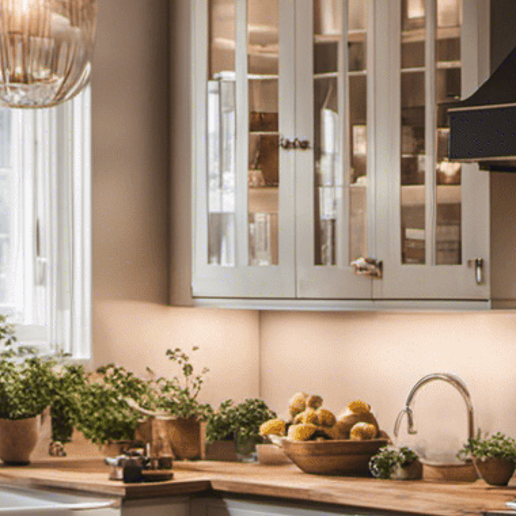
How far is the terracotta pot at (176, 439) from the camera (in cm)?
551.6
